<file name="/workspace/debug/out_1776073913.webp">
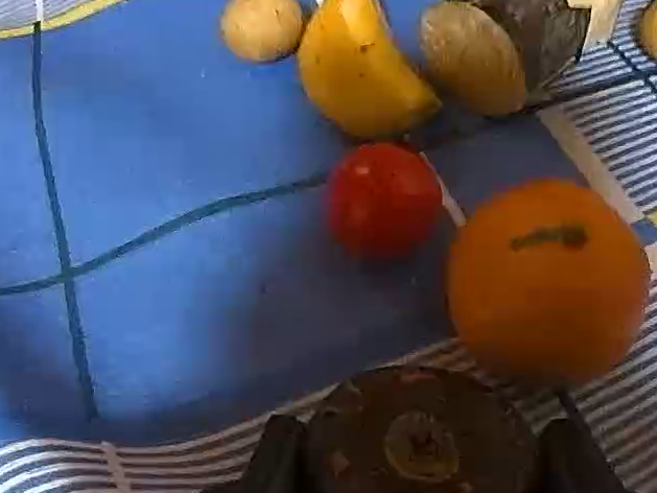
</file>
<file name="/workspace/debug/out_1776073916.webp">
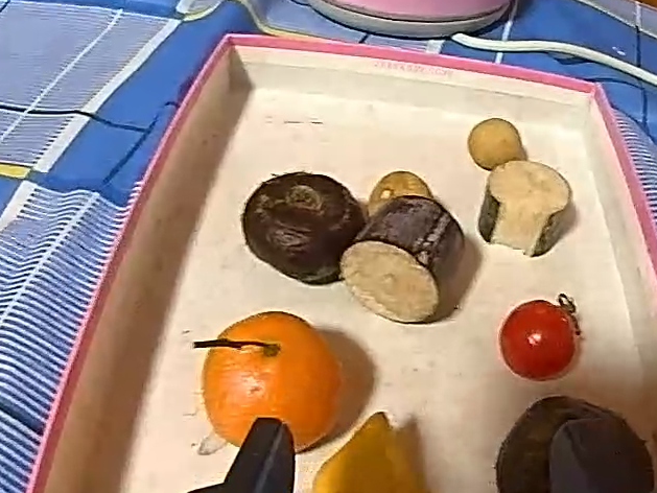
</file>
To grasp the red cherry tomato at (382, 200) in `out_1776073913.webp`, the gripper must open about 1.0 inches.
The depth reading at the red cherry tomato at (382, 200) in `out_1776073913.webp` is 5.2 inches.
